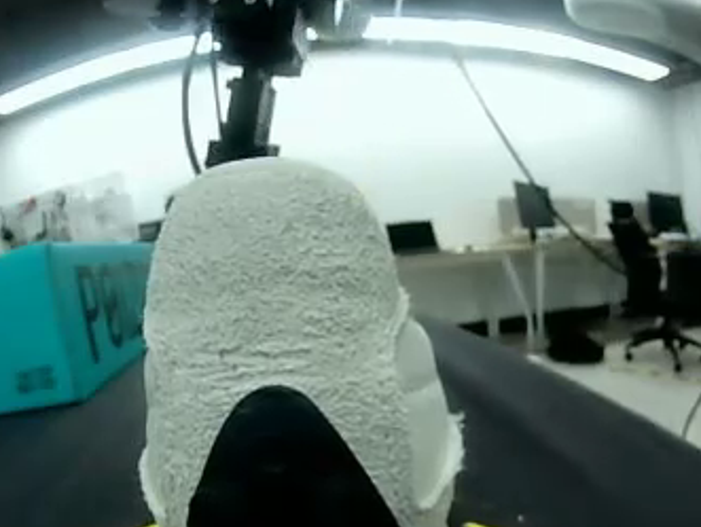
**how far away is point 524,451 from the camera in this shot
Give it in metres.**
0.19 m.

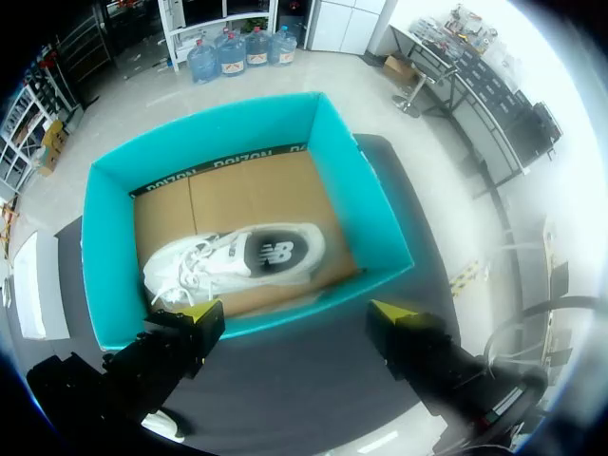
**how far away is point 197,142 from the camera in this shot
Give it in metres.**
0.28 m.

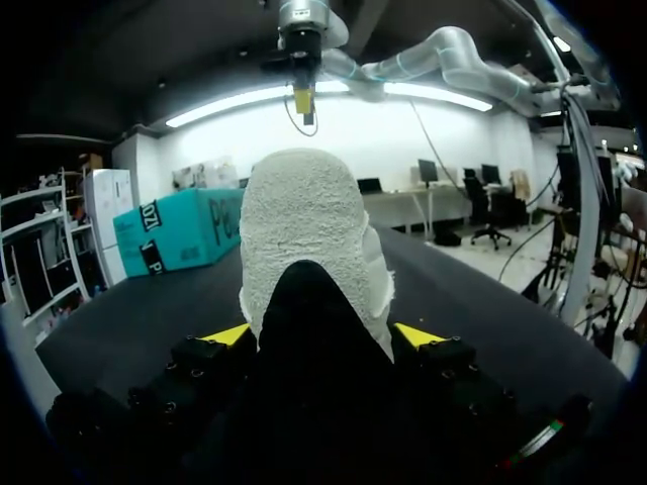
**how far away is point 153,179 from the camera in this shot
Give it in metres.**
2.62 m.

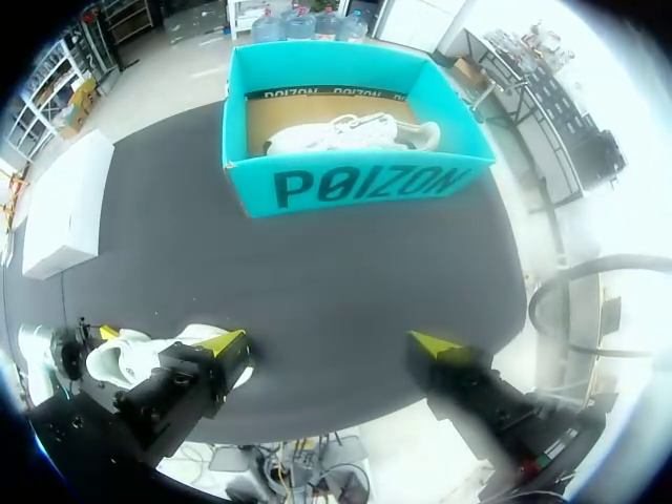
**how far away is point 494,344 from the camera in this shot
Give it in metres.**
0.38 m.

